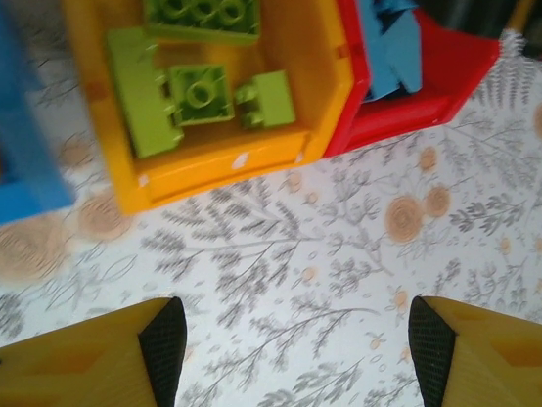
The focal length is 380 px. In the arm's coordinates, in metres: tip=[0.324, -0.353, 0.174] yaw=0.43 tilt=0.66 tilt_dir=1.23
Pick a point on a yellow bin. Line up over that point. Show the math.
Yellow bin: pixel (218, 170)
Going straight down, the gripper lands at: (173, 235)
Gap right in the picture ≈ 0.017 m
Gap up in the picture ≈ 0.039 m
Picture right, in the arm's axes = (cos(yaw), sin(yaw)) = (cos(0.43), sin(0.43)) = (0.909, 0.417)
Picture up, in the arm's axes = (-sin(yaw), cos(yaw)) = (-0.417, 0.909)
Move = gap right × picture right + gap up × picture up = 0.017 × (0.909, 0.417) + 0.039 × (-0.417, 0.909) = (-0.001, 0.043) m
Goal = tip + move = (0.324, -0.353) + (-0.001, 0.043) = (0.323, -0.310) m
Length of the move = √((-0.001)² + 0.043²) = 0.043 m
Lined up already (within 0.02 m)? 0.043 ≥ 0.02, so no
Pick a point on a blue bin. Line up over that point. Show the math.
Blue bin: pixel (13, 136)
Going straight down, the gripper lands at: (173, 235)
Gap right in the picture ≈ -0.065 m
Gap up in the picture ≈ 0.047 m
Picture right, in the arm's axes = (cos(yaw), sin(yaw)) = (cos(0.43), sin(0.43)) = (0.909, 0.417)
Picture up, in the arm's axes = (-sin(yaw), cos(yaw)) = (-0.417, 0.909)
Move = gap right × picture right + gap up × picture up = -0.065 × (0.909, 0.417) + 0.047 × (-0.417, 0.909) = (-0.079, 0.016) m
Goal = tip + move = (0.324, -0.353) + (-0.079, 0.016) = (0.245, -0.337) m
Length of the move = √((-0.079)² + 0.016²) = 0.081 m
Lined up already (within 0.02 m)? 0.081 ≥ 0.02, so no
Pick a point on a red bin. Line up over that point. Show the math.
Red bin: pixel (443, 87)
Going straight down, the gripper lands at: (173, 235)
Gap right in the picture ≈ 0.181 m
Gap up in the picture ≈ 0.096 m
Picture right, in the arm's axes = (cos(yaw), sin(yaw)) = (cos(0.43), sin(0.43)) = (0.909, 0.417)
Picture up, in the arm's axes = (-sin(yaw), cos(yaw)) = (-0.417, 0.909)
Move = gap right × picture right + gap up × picture up = 0.181 × (0.909, 0.417) + 0.096 × (-0.417, 0.909) = (0.124, 0.163) m
Goal = tip + move = (0.324, -0.353) + (0.124, 0.163) = (0.448, -0.190) m
Length of the move = √(0.124² + 0.163²) = 0.205 m
Lined up already (within 0.02 m)? 0.205 ≥ 0.02, so no
